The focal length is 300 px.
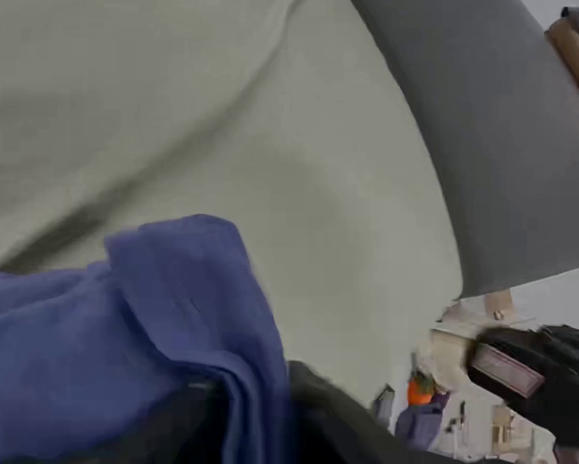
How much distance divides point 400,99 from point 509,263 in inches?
20.71

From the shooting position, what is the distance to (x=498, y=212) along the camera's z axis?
26.55 inches

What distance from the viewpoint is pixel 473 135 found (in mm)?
695

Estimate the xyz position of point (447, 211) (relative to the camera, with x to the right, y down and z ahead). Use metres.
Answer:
(0.436, -0.056, 0.763)

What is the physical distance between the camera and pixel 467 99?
2.252 feet

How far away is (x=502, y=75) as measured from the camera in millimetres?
611

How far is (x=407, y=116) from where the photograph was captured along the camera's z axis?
747 millimetres

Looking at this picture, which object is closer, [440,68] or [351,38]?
[351,38]

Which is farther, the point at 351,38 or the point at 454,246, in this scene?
the point at 454,246

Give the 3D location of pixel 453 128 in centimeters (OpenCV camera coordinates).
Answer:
(45.7, -28.1, 72.6)

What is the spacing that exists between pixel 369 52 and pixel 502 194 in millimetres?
501

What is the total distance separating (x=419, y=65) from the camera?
0.76 meters

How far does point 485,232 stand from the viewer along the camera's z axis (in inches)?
27.69

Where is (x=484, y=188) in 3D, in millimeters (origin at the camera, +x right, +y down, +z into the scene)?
(520, -114, 694)

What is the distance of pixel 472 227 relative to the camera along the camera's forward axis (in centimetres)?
72.6

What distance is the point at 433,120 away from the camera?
75.9 centimetres

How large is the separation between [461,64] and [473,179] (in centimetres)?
32.4

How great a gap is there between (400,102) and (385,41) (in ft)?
0.83

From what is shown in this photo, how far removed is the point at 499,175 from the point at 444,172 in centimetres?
15.7

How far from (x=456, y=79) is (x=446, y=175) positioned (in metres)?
0.28
